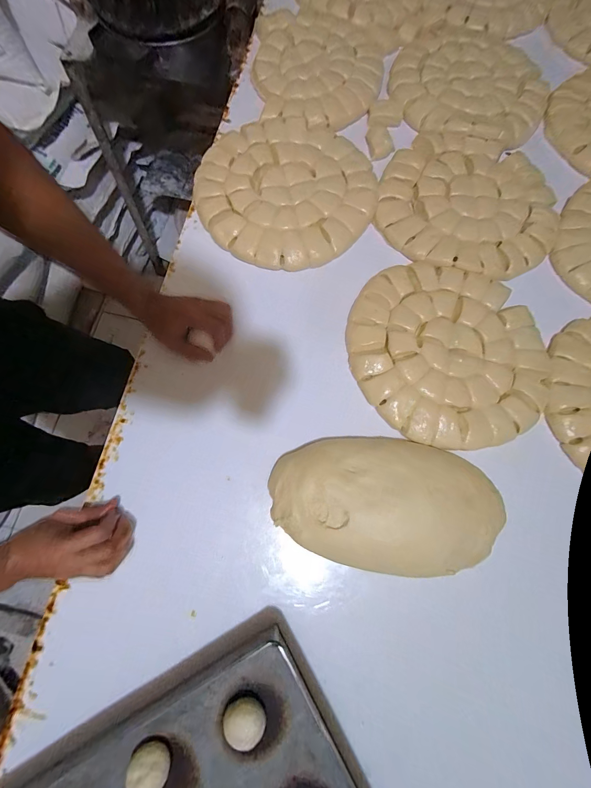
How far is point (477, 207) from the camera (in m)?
0.56
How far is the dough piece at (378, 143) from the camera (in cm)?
61.0
